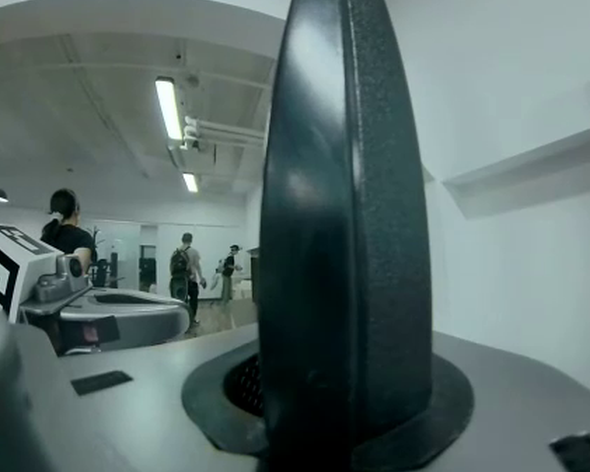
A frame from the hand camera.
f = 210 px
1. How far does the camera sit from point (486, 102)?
Its depth is about 0.40m.
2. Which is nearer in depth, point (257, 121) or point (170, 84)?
Point (170, 84) is closer.
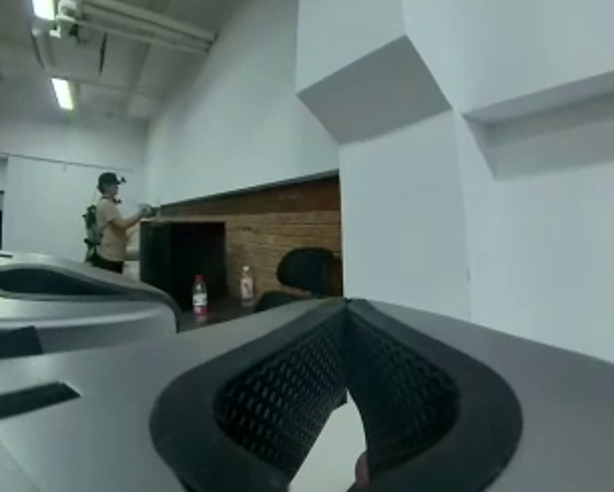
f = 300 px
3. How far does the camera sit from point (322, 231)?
Its depth is about 1.22m.
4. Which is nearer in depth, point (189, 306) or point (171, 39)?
Point (189, 306) is closer.
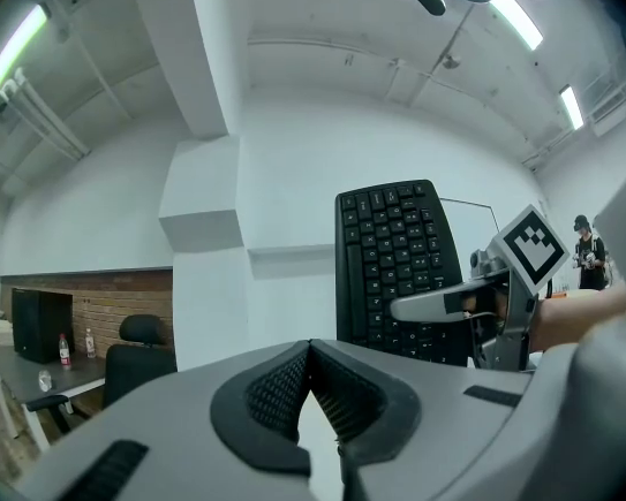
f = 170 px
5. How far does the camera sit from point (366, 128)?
Its depth is about 1.17m.
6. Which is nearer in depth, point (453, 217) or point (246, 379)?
Point (246, 379) is closer.
